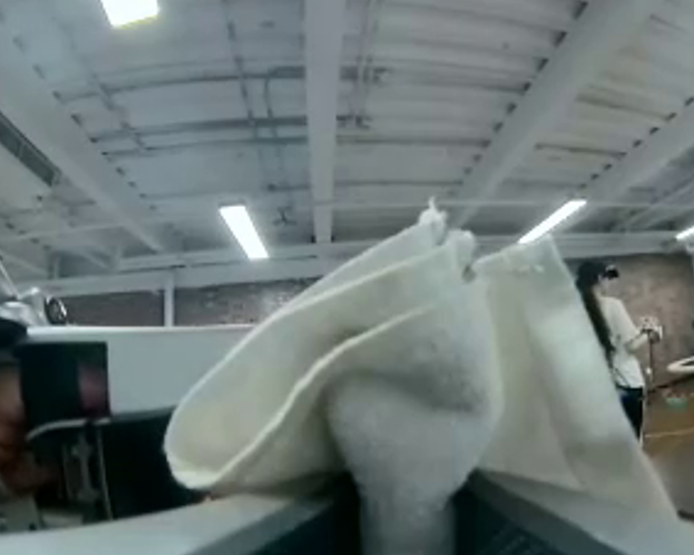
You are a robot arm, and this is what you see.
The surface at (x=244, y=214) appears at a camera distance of 2.91 m.
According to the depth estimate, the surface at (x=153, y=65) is 2.02 m from the camera.
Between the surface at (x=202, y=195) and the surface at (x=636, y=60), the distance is 3.95 m.
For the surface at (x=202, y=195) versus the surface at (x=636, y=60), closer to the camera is the surface at (x=636, y=60).
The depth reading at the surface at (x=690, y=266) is 4.30 m.
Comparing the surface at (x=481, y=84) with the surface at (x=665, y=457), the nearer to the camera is the surface at (x=665, y=457).
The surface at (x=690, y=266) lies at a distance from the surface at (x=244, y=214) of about 6.30 m.
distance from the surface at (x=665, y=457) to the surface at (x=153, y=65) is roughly 2.99 m
